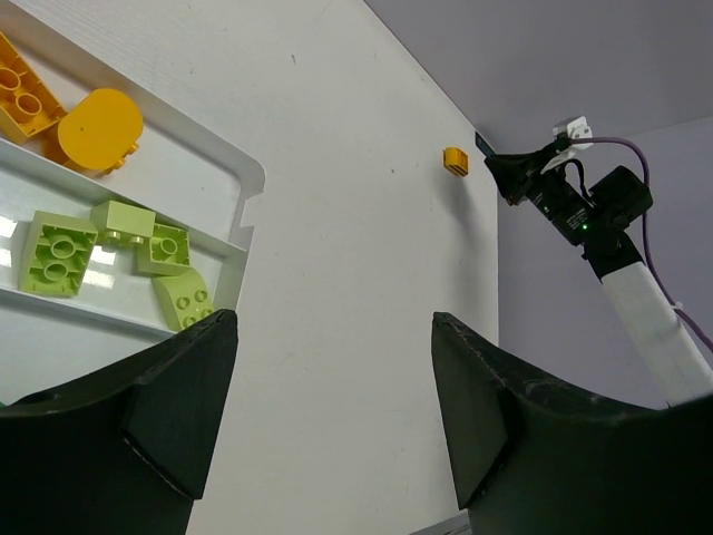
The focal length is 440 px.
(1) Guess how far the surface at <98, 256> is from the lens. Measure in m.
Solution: 0.306m
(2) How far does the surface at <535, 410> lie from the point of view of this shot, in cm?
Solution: 6.7cm
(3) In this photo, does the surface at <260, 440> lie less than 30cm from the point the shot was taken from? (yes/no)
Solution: No
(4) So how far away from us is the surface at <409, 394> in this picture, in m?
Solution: 0.596m
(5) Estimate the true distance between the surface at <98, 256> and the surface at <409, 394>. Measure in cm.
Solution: 42.7cm
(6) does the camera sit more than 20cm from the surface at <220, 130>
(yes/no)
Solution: Yes
